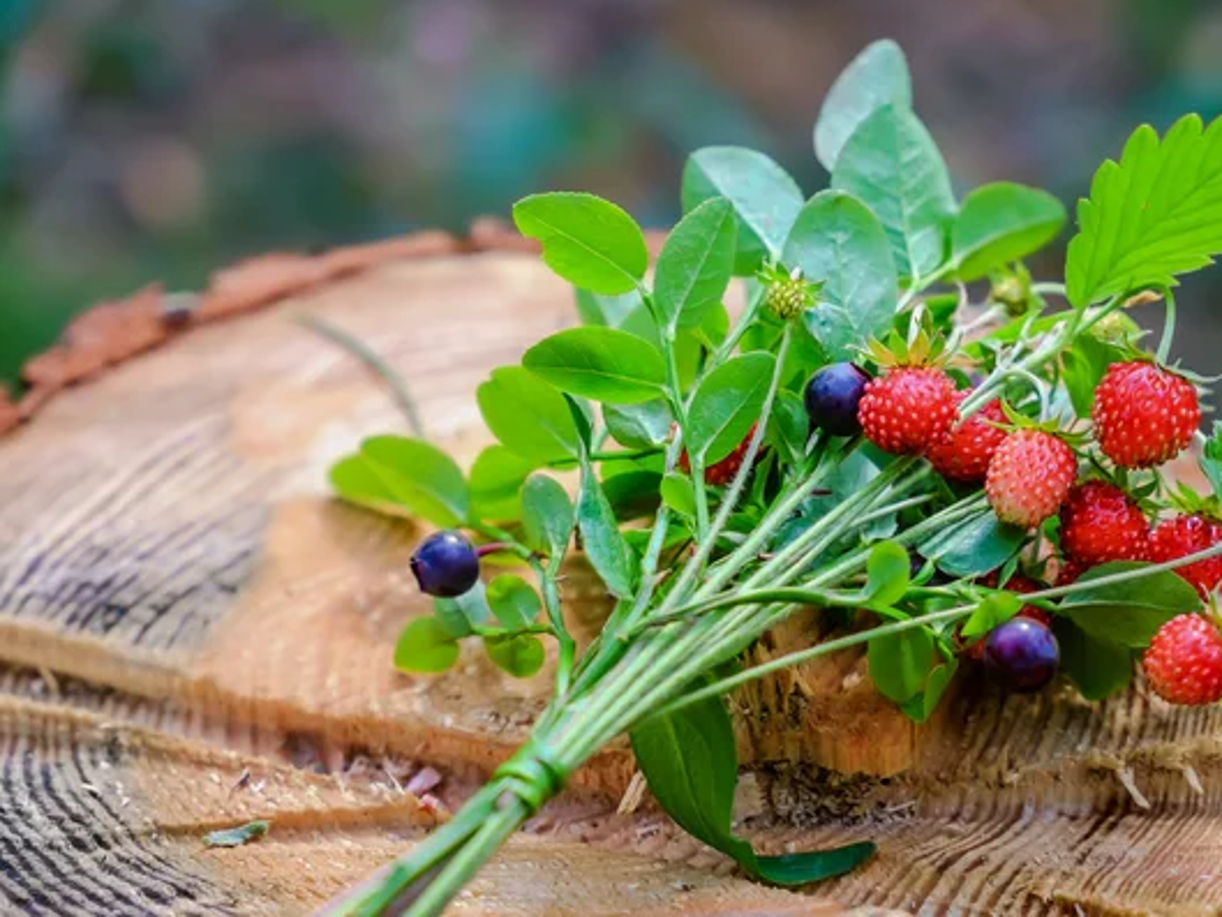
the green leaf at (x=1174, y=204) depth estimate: 0.30 m
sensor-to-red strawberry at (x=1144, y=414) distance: 0.29 m
